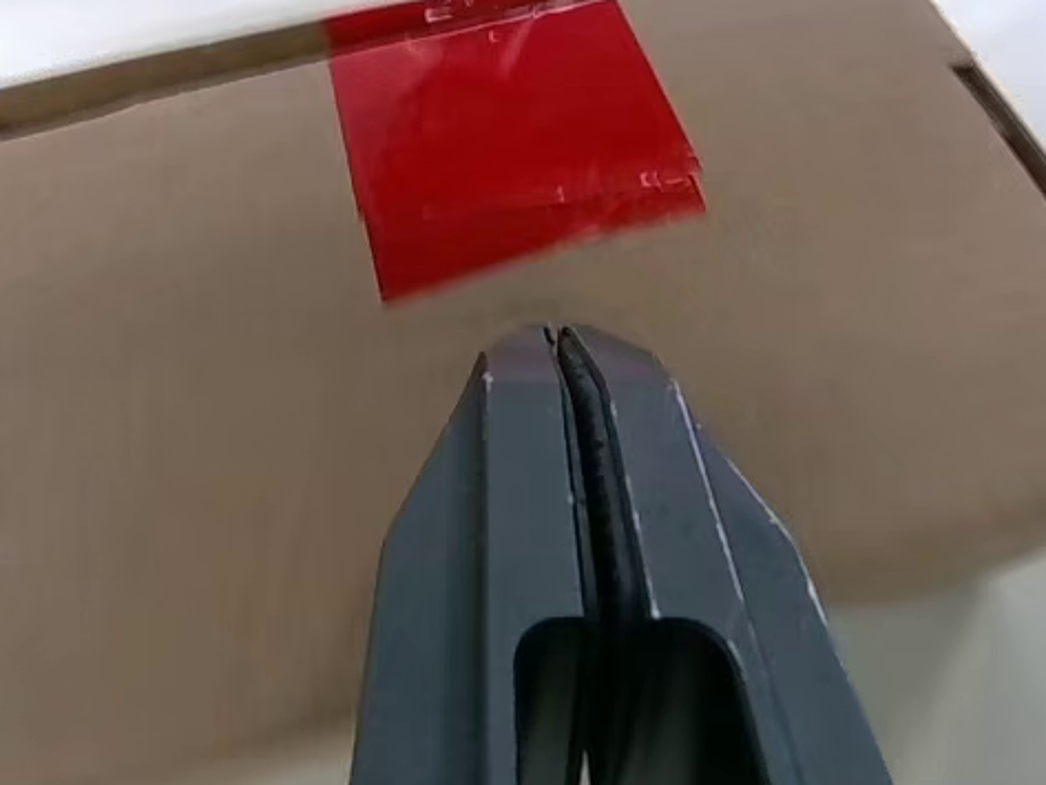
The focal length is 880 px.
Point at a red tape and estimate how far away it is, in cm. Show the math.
Position in the image: (507, 122)
Edges: (347, 164), (657, 81)
Size in pixels = √((657 − 347)² + (164 − 81)²) = 321 px
Actual size ≈ 4.6 cm
Distance from the camera = focal length × actual size ÷ size in pixels = 880 × 4.6 ÷ 321 = 12.6 cm
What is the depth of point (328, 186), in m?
0.117
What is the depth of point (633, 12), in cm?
13.3
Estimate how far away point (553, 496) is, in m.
0.065
